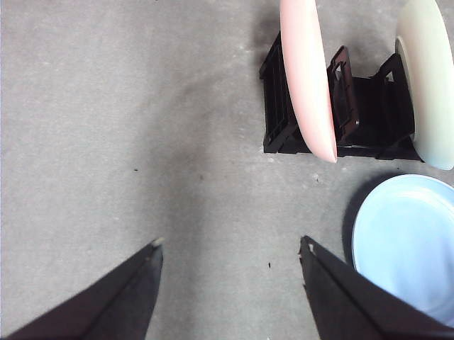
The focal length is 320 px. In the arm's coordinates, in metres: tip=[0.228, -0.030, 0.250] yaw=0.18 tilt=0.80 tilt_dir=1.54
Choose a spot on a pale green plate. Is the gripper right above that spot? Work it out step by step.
Pale green plate: pixel (429, 77)
Going straight down, the gripper lands at: (188, 289)
Offset right in the picture ≈ 0.201 m
Offset up in the picture ≈ 0.176 m
Picture right, in the arm's axes = (cos(yaw), sin(yaw)) = (cos(0.18), sin(0.18)) = (0.984, 0.179)
Picture up, in the arm's axes = (-sin(yaw), cos(yaw)) = (-0.179, 0.984)
Move = offset right * picture right + offset up * picture up = 0.201 * (0.984, 0.179) + 0.176 * (-0.179, 0.984) = (0.166, 0.209) m
New position = tip + move = (0.228, -0.030) + (0.166, 0.209) = (0.394, 0.179) m
Distance to move = sqrt(0.166^2 + 0.209^2) = 0.267 m
Lined up (within 0.02 m)? 0.267 >= 0.02, so no
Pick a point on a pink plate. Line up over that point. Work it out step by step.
Pink plate: pixel (308, 77)
Going straight down, the gripper lands at: (188, 289)
Offset right in the picture ≈ 0.082 m
Offset up in the picture ≈ 0.161 m
Picture right, in the arm's axes = (cos(yaw), sin(yaw)) = (cos(0.18), sin(0.18)) = (0.984, 0.179)
Picture up, in the arm's axes = (-sin(yaw), cos(yaw)) = (-0.179, 0.984)
Move = offset right * picture right + offset up * picture up = 0.082 * (0.984, 0.179) + 0.161 * (-0.179, 0.984) = (0.052, 0.173) m
New position = tip + move = (0.228, -0.030) + (0.052, 0.173) = (0.280, 0.143) m
Distance to move = sqrt(0.052^2 + 0.173^2) = 0.181 m
Lined up already (within 0.02 m)? 0.181 >= 0.02, so no
